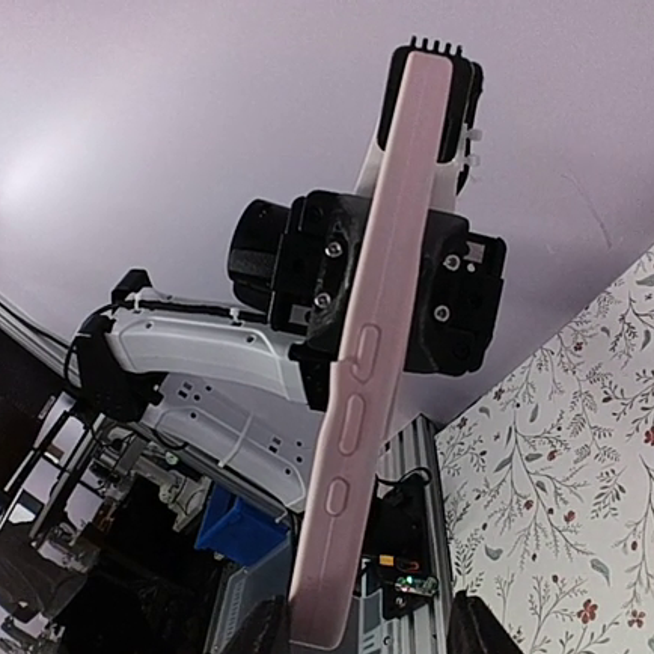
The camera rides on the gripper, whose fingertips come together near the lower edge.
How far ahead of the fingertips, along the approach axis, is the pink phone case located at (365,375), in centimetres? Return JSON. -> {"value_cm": 2.7}
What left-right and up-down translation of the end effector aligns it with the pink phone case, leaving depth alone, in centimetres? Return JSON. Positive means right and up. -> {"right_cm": -0.1, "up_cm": 4.2}
